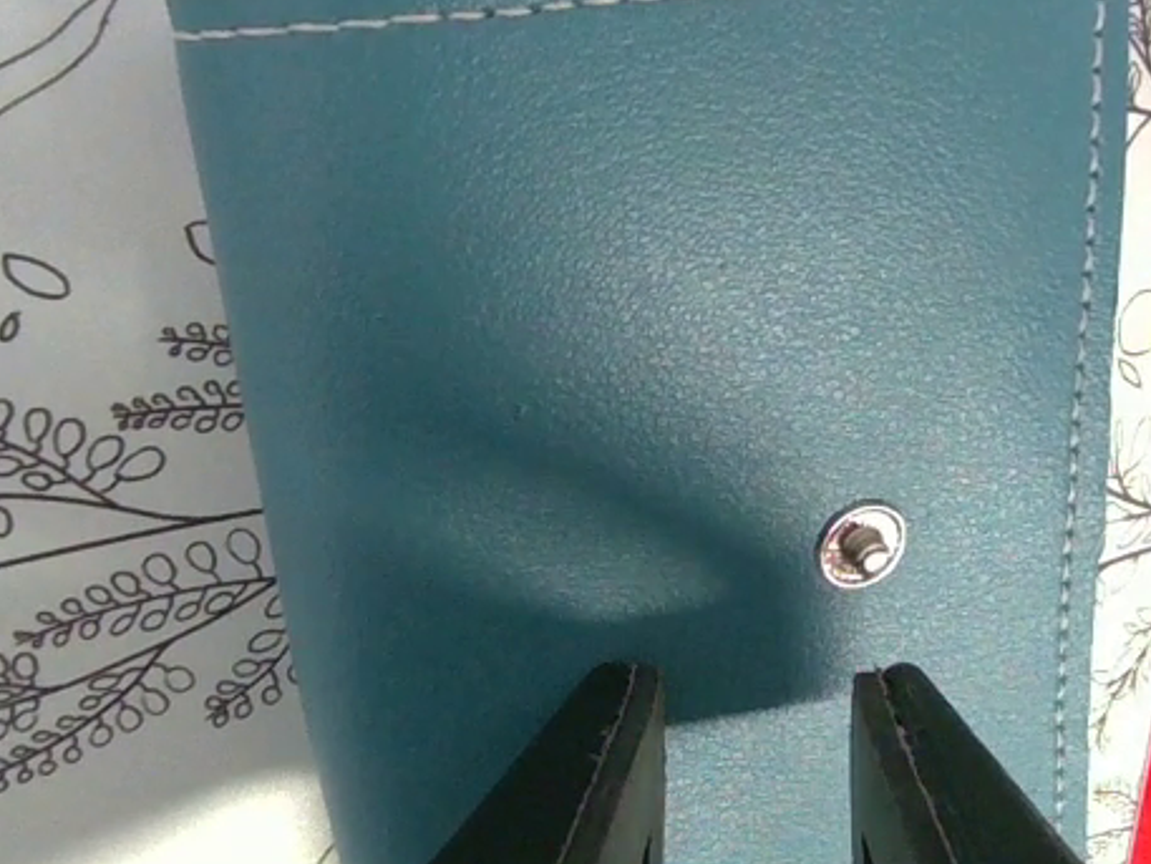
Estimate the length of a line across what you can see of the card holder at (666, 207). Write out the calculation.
Real span ≈ 7.0 cm
Opposite edges: (259, 481), (1108, 410)
Apparent span = sqrt((1108 - 259)^2 + (481 - 410)^2) = 852 px
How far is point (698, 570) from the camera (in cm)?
9.0
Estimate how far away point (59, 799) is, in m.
0.09
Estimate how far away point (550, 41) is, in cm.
7.0
